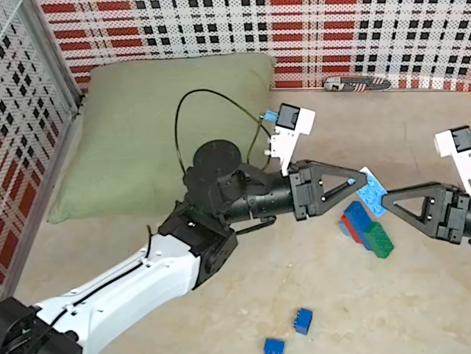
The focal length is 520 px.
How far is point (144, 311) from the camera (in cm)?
54.1
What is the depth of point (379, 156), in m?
1.127
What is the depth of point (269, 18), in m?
1.133
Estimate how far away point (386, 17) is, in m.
1.138
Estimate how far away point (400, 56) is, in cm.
123.8
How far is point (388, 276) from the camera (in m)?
0.952
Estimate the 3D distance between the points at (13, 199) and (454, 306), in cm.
86.4
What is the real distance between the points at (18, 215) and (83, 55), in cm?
38.0
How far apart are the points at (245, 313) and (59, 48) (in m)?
0.721
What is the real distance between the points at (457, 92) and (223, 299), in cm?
74.3
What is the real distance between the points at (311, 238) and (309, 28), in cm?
46.5
